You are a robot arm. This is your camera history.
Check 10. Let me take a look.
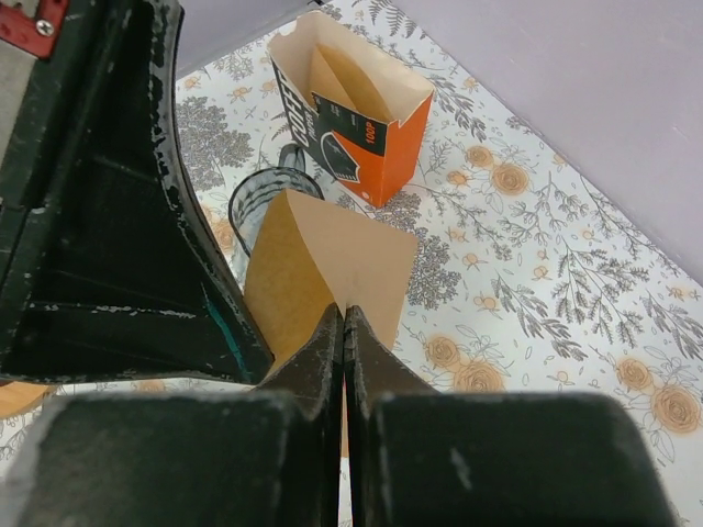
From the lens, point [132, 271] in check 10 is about 0.116m away.
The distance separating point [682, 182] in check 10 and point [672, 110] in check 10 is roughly 0.068m.
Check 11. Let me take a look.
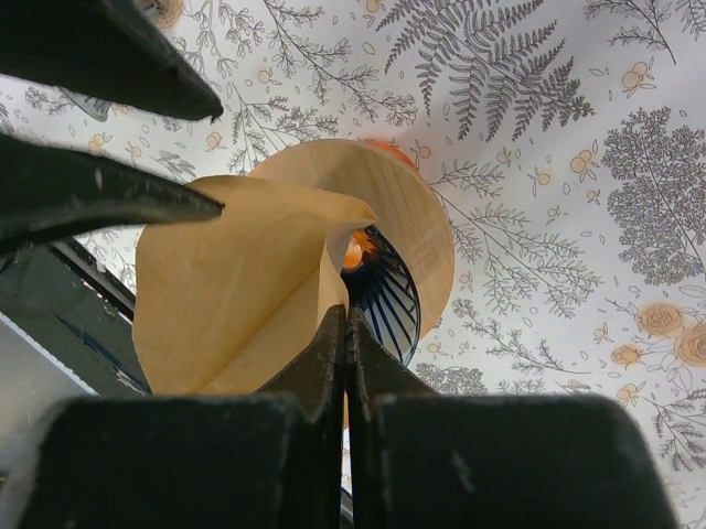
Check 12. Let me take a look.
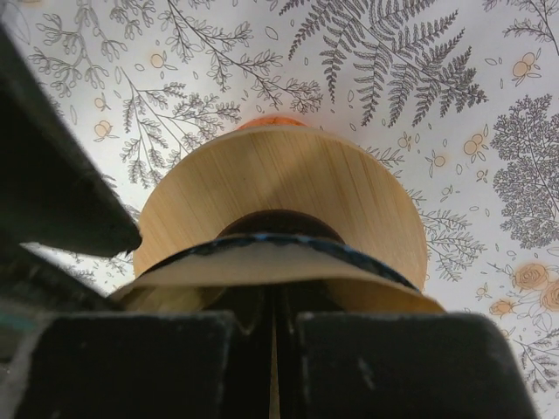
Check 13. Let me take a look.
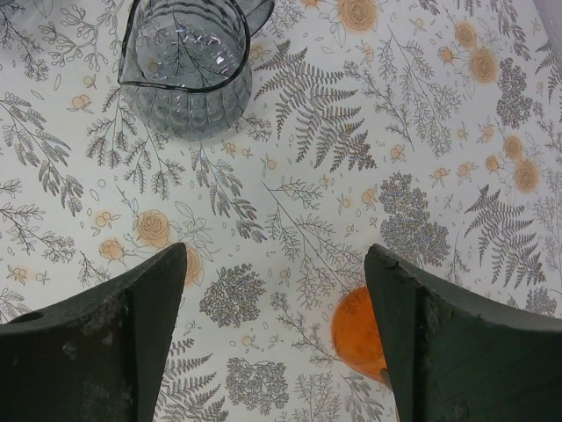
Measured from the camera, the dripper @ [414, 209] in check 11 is 0.198m away.
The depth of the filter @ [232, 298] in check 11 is 0.169m.
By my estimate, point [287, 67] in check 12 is 0.239m from the camera.
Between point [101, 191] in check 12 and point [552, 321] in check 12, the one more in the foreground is point [101, 191] in check 12.
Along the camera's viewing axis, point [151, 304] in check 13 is 0.108m out.
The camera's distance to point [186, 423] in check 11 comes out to 0.033m.
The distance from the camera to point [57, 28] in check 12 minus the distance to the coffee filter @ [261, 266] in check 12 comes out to 0.154m.
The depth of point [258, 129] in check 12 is 0.119m.
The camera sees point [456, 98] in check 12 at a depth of 0.245m.
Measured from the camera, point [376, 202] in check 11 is 0.200m away.
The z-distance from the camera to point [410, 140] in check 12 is 0.258m.
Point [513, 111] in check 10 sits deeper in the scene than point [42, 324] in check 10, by 0.383m.
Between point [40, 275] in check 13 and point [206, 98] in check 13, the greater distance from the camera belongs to point [40, 275] in check 13.
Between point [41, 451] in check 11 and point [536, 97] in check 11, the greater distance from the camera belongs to point [536, 97] in check 11.
